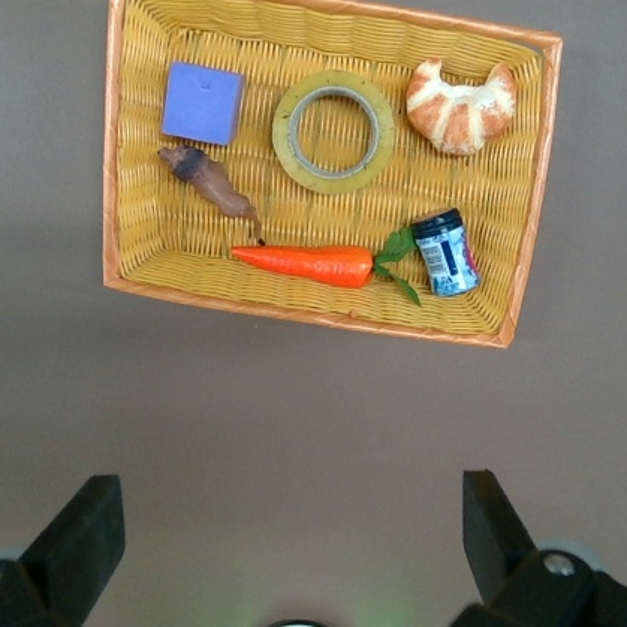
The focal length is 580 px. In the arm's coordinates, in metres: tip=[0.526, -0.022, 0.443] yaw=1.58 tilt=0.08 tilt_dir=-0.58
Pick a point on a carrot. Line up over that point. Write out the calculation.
Carrot: at (307, 264)
Going straight down, the gripper lands at: (336, 252)
Gap right in the image ≈ -0.029 m
Gap up in the image ≈ -0.011 m
Image right, in the arm's axes = (cos(yaw), sin(yaw)) = (cos(1.58), sin(1.58)) = (-0.009, 1.000)
Image up, in the arm's axes = (-sin(yaw), cos(yaw)) = (-1.000, -0.009)
Move = gap right × image right + gap up × image up = -0.029 × (-0.009, 1.000) + (-0.011) × (-1.000, -0.009) = (0.011, -0.029) m
Target = tip + move = (0.526, -0.022) + (0.011, -0.029) = (0.537, -0.051) m
Distance to move = √(0.011² + (-0.029)²) = 0.031 m
Lined up to begin with (within 0.02 m)? 0.031 ≥ 0.02, so no
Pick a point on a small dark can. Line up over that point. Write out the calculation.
Small dark can: at (448, 250)
Going straight down, the gripper lands at: (336, 252)
Gap right in the image ≈ 0.106 m
Gap up in the image ≈ 0.005 m
Image right, in the arm's axes = (cos(yaw), sin(yaw)) = (cos(1.58), sin(1.58)) = (-0.009, 1.000)
Image up, in the arm's axes = (-sin(yaw), cos(yaw)) = (-1.000, -0.009)
Move = gap right × image right + gap up × image up = 0.106 × (-0.009, 1.000) + 0.005 × (-1.000, -0.009) = (-0.006, 0.106) m
Target = tip + move = (0.526, -0.022) + (-0.006, 0.106) = (0.520, 0.084) m
Distance to move = √((-0.006)² + 0.106²) = 0.106 m
Lined up to begin with (within 0.02 m)? 0.106 ≥ 0.02, so no
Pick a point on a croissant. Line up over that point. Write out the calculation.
Croissant: at (460, 105)
Going straight down, the gripper lands at: (336, 252)
Gap right in the image ≈ 0.112 m
Gap up in the image ≈ 0.137 m
Image right, in the arm's axes = (cos(yaw), sin(yaw)) = (cos(1.58), sin(1.58)) = (-0.009, 1.000)
Image up, in the arm's axes = (-sin(yaw), cos(yaw)) = (-1.000, -0.009)
Move = gap right × image right + gap up × image up = 0.112 × (-0.009, 1.000) + 0.137 × (-1.000, -0.009) = (-0.138, 0.111) m
Target = tip + move = (0.526, -0.022) + (-0.138, 0.111) = (0.388, 0.089) m
Distance to move = √((-0.138)² + 0.111²) = 0.177 m
Lined up to begin with (within 0.02 m)? 0.177 ≥ 0.02, so no
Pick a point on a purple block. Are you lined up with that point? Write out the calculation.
Purple block: at (202, 102)
Going straight down, the gripper lands at: (336, 252)
Gap right in the image ≈ -0.116 m
Gap up in the image ≈ 0.141 m
Image right, in the arm's axes = (cos(yaw), sin(yaw)) = (cos(1.58), sin(1.58)) = (-0.009, 1.000)
Image up, in the arm's axes = (-sin(yaw), cos(yaw)) = (-1.000, -0.009)
Move = gap right × image right + gap up × image up = -0.116 × (-0.009, 1.000) + 0.141 × (-1.000, -0.009) = (-0.140, -0.117) m
Target = tip + move = (0.526, -0.022) + (-0.140, -0.117) = (0.386, -0.139) m
Distance to move = √((-0.140)² + (-0.117)²) = 0.182 m
Lined up (within 0.02 m)? 0.182 ≥ 0.02, so no
